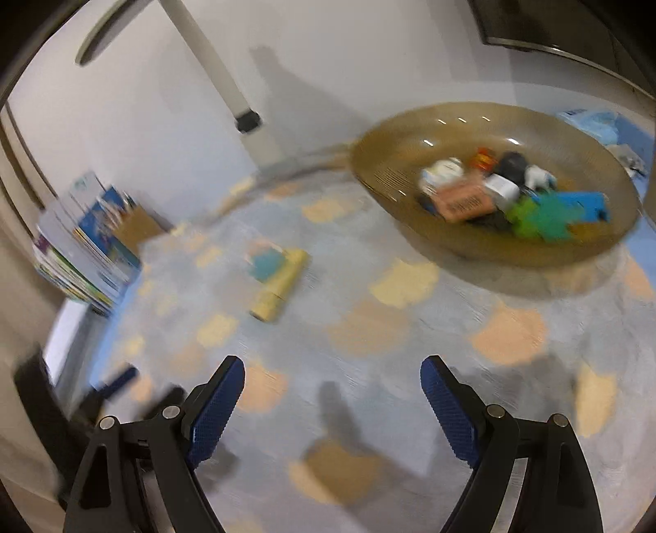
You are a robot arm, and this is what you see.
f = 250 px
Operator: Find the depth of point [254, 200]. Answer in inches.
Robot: About 13.7 inches.
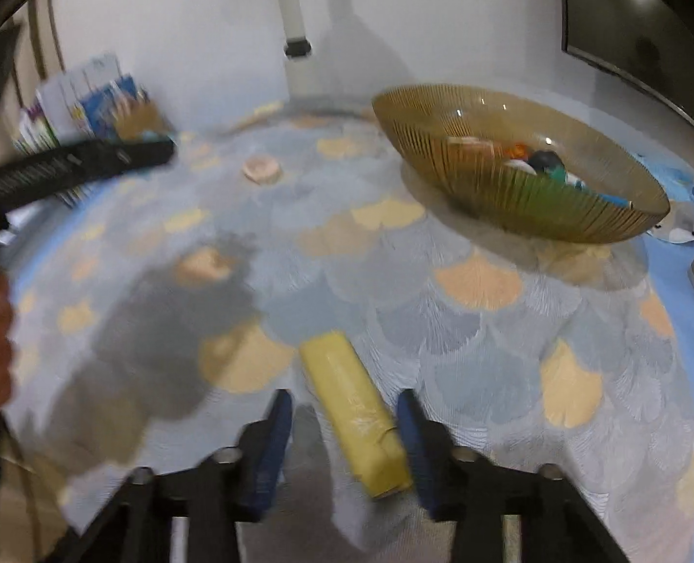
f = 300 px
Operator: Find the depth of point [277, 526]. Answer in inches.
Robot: About 3.5 inches.
